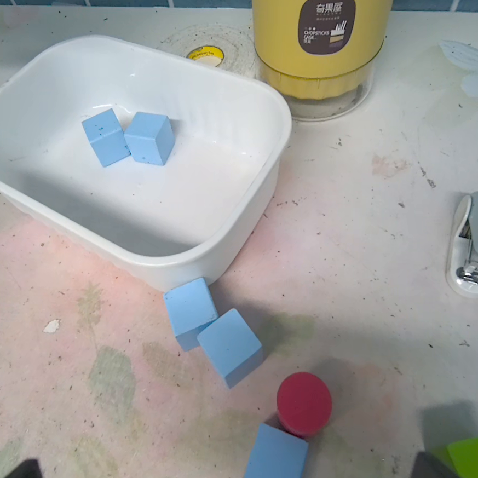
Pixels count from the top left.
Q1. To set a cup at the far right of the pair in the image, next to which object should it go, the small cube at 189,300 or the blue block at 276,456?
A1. The blue block

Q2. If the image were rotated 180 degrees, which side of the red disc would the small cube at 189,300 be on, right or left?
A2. Right

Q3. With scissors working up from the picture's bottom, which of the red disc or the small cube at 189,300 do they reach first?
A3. The red disc

